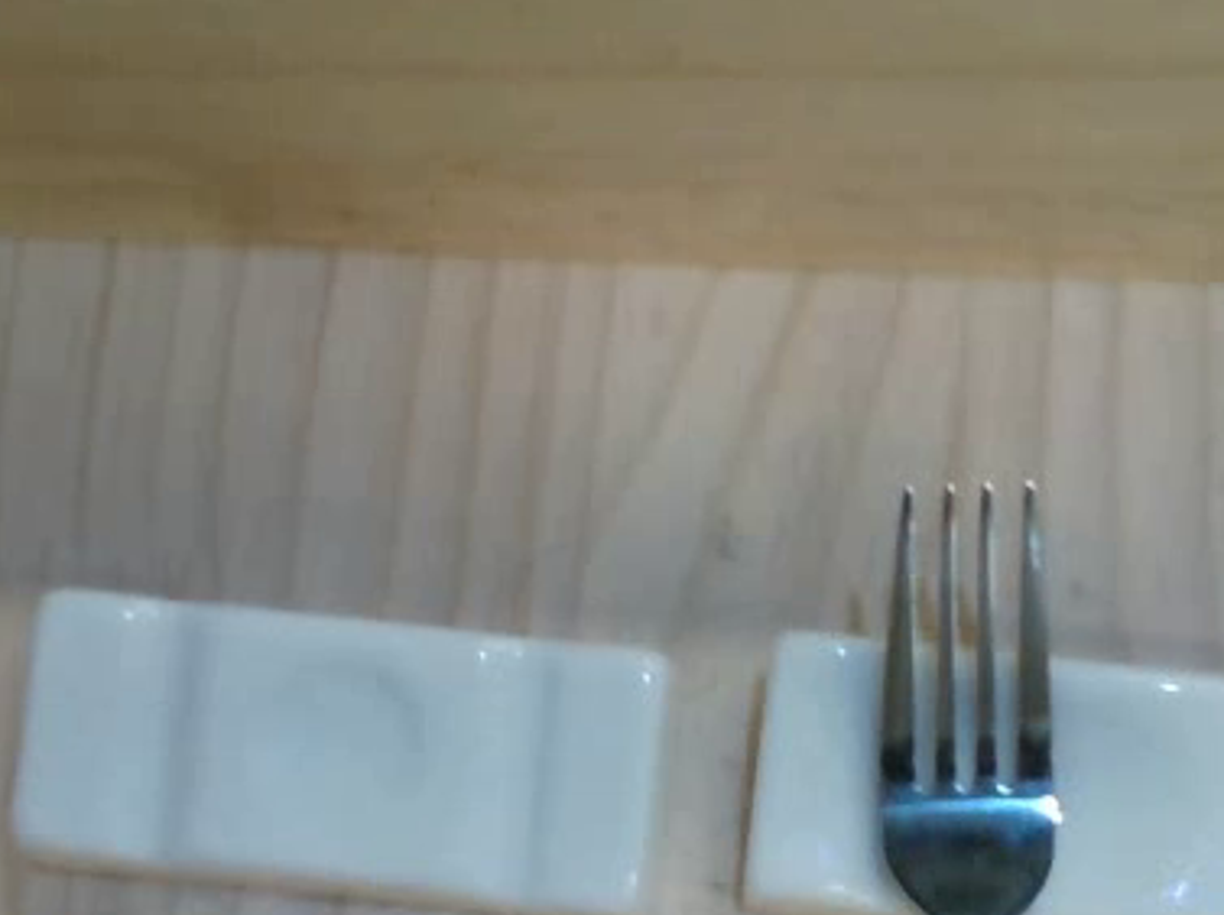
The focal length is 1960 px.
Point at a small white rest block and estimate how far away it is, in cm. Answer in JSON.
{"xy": [209, 741], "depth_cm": 31.5}
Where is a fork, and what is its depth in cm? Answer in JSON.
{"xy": [969, 835], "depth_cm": 29.6}
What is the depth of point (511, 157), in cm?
31.9
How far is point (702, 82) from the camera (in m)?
0.30
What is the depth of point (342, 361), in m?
0.35
